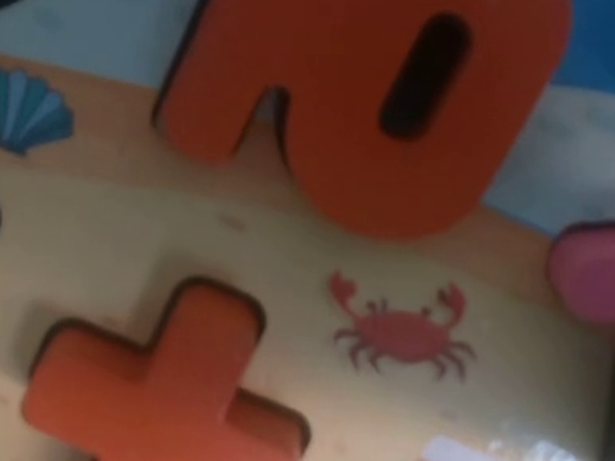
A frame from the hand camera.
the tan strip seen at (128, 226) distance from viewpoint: 124 mm.
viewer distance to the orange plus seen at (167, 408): 126 mm.
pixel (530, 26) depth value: 112 mm.
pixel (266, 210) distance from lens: 123 mm.
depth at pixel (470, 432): 131 mm.
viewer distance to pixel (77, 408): 126 mm.
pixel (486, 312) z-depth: 126 mm.
